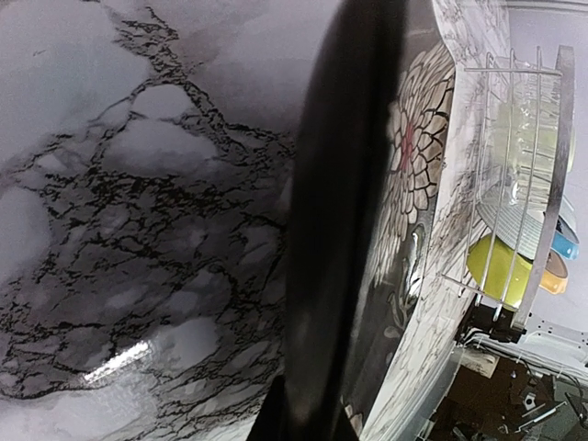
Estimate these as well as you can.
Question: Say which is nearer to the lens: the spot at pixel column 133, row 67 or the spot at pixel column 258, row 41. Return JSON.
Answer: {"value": "spot at pixel column 133, row 67"}

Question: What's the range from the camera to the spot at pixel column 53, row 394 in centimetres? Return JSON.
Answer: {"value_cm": 6.5}

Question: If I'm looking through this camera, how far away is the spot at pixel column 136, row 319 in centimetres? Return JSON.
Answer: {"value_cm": 8.5}

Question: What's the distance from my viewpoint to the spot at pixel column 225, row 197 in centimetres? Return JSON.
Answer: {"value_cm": 10.0}

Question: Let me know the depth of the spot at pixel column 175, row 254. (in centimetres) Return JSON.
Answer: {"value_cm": 9.1}

